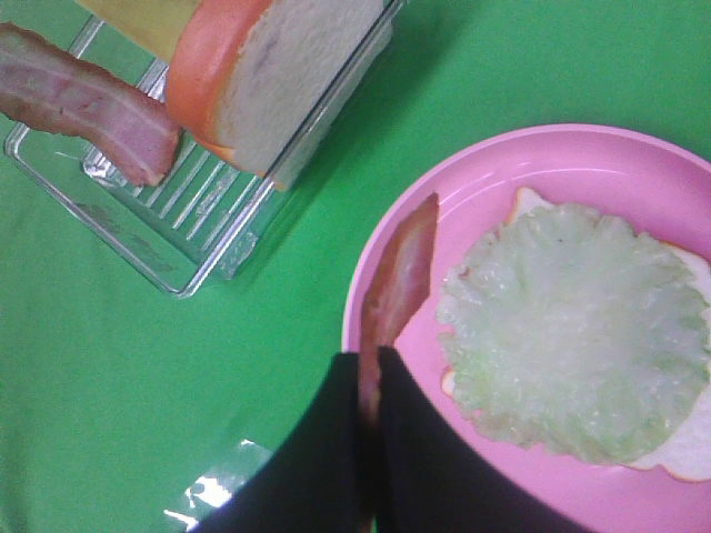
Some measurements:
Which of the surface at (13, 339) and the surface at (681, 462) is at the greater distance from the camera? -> surface at (13, 339)
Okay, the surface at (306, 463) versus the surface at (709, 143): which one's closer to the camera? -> surface at (306, 463)
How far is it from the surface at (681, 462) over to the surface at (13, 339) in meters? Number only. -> 0.359
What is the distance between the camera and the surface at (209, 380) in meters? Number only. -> 0.311
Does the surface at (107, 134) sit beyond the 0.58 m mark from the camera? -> No
